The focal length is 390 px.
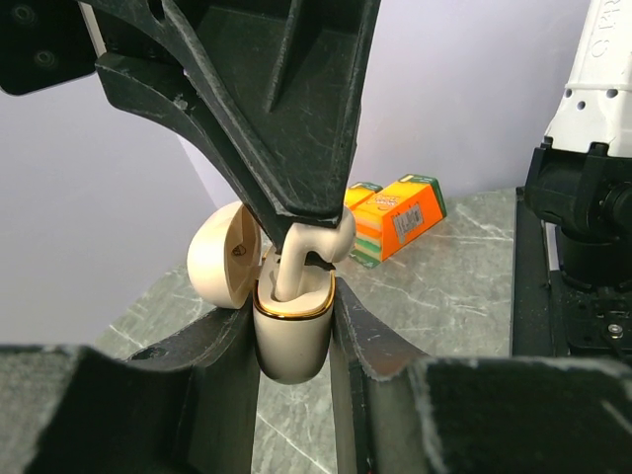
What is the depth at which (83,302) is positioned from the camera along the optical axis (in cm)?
71.5

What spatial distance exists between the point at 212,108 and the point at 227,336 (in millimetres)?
63

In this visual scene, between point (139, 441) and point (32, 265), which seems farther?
point (32, 265)

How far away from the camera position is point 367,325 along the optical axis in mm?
96

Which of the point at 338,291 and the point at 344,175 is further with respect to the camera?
the point at 338,291

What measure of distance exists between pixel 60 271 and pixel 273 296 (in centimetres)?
72.8

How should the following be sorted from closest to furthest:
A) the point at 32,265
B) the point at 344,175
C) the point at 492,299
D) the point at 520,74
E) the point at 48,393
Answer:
the point at 48,393 → the point at 344,175 → the point at 492,299 → the point at 520,74 → the point at 32,265

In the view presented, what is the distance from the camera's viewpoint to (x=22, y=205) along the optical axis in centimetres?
63.6

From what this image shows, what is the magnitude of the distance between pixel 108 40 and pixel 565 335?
0.409 m

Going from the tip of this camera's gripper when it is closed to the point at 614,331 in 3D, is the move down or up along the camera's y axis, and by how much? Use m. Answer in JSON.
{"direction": "down", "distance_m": 0.062}

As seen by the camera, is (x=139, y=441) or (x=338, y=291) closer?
(x=139, y=441)

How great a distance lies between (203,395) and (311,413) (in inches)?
14.38

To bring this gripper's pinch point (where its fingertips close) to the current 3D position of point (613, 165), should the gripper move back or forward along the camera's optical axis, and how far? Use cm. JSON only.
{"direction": "forward", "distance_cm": 14.8}

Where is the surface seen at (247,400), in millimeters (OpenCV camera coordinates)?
(-18, 44, 105)

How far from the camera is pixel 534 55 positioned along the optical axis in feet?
1.790

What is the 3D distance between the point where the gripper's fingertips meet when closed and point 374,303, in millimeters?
371

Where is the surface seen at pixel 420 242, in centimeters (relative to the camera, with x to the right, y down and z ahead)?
(15.9, 0.4, 58.3)

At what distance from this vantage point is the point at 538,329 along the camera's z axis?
386 mm

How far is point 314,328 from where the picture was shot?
0.102 m

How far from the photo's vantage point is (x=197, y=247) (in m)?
0.100

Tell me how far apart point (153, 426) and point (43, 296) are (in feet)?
2.483

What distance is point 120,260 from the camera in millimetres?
778

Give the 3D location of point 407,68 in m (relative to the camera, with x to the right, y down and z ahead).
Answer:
(0.149, -0.275, 0.620)

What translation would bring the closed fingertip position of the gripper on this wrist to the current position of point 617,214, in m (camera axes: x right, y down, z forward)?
(0.246, -0.037, 0.154)

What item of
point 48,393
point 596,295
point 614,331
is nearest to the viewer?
point 48,393

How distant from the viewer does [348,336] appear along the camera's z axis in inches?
3.50

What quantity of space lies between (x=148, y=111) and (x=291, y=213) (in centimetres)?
9.0
